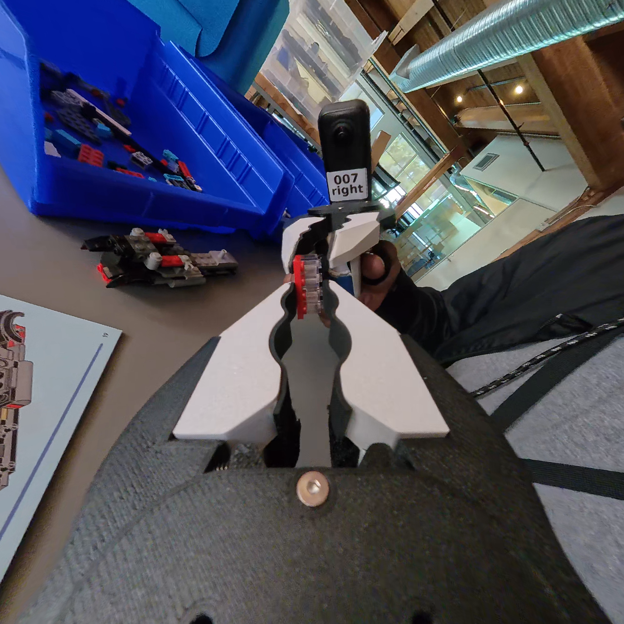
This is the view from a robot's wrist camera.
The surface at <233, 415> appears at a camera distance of 0.07 m.
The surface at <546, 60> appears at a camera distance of 2.68 m.
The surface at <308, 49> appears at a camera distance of 1.28 m.
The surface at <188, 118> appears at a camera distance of 0.34 m.
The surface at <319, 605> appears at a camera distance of 0.04 m.
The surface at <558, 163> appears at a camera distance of 4.14 m.
